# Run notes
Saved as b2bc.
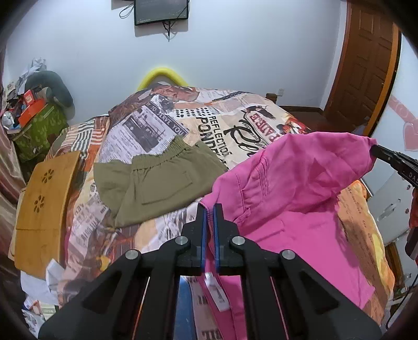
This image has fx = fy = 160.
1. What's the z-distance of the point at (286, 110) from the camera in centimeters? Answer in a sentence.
Measured from the camera, the point at (286, 110) is 175.8 cm away.
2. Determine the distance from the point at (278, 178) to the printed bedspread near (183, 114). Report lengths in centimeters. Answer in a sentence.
The distance separating the point at (278, 178) and the printed bedspread near (183, 114) is roughly 43.1 cm.
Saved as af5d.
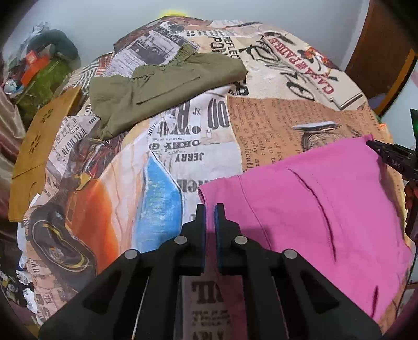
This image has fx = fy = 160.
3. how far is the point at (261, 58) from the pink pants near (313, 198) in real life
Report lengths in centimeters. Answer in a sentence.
Going straight from the pink pants near (313, 198) to the point at (261, 58) covers 39.2 cm.
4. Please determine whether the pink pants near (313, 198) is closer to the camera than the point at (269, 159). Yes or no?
yes
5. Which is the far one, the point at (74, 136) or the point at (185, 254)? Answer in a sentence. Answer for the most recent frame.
Measured from the camera, the farther of the point at (74, 136) and the point at (185, 254) is the point at (74, 136).
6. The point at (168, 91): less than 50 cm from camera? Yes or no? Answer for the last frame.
yes
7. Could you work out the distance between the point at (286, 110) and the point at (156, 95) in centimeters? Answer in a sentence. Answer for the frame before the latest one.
Going straight from the point at (286, 110) to the point at (156, 95) covers 173.6 cm.
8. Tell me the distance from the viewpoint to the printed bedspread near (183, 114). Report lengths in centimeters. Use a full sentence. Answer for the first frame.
The distance from the camera to the printed bedspread near (183, 114) comes out to 51.4 cm.
